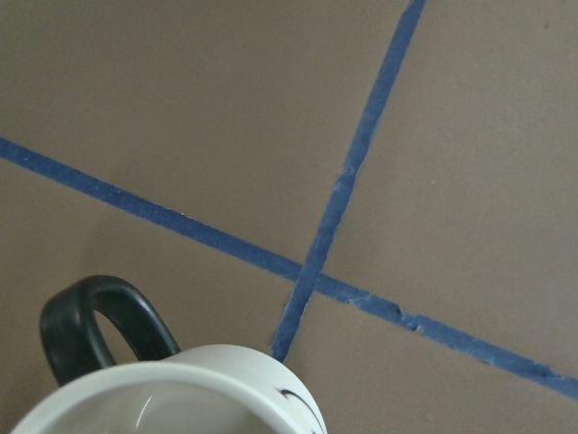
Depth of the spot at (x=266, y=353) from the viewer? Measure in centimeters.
23.3 cm.
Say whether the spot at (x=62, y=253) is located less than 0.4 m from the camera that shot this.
Yes.
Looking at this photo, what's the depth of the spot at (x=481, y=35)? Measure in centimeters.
26.7 cm.
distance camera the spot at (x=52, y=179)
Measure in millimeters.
247 mm.
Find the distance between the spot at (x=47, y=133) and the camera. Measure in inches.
9.9 in.
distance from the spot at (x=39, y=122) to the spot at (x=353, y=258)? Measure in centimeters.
17.9 cm.
